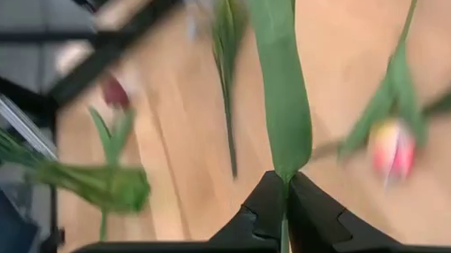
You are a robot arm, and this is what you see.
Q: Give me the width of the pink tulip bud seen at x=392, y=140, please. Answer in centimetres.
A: 3.4 cm.
